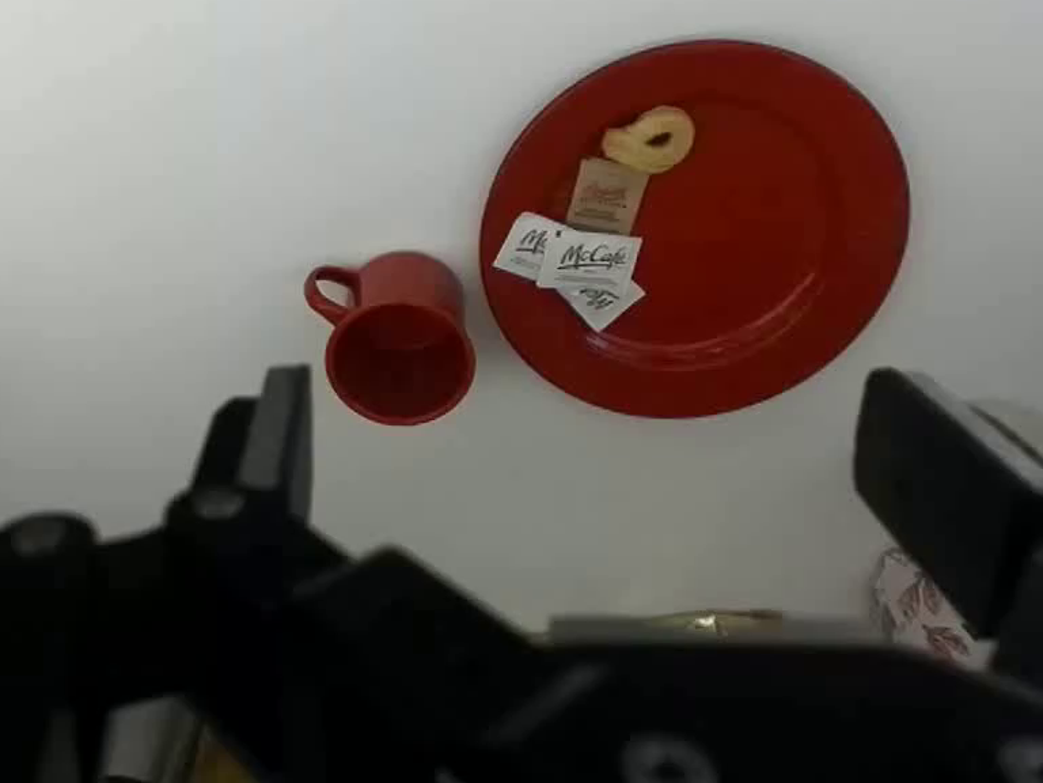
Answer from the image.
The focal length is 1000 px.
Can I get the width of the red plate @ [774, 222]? 25.7 cm
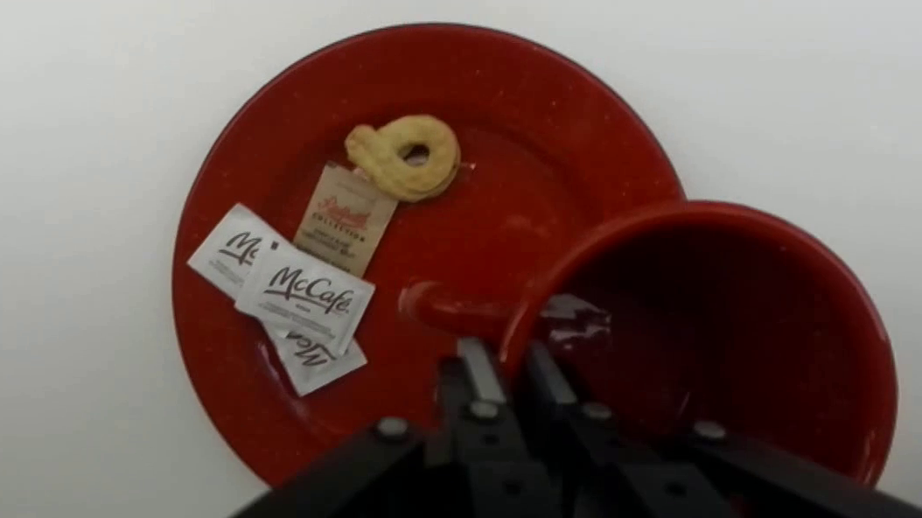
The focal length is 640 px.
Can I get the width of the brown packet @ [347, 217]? 4.1 cm
